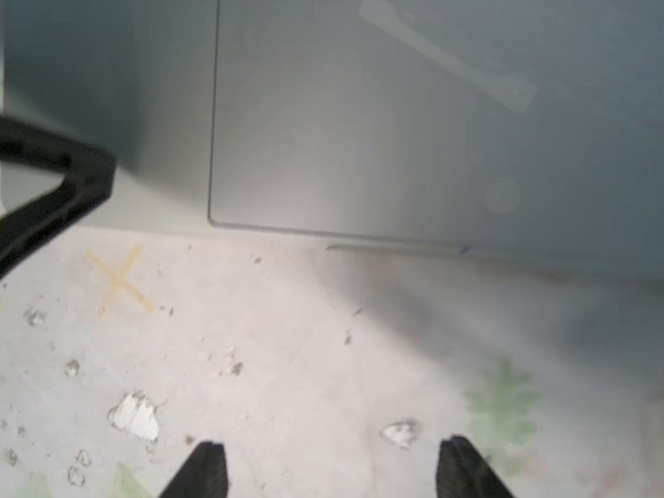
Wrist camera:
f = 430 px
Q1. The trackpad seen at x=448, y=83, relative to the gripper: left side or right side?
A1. right

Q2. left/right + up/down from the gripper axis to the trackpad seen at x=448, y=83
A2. 0.037 metres right, then 0.063 metres up

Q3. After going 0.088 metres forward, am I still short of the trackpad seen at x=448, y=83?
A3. No

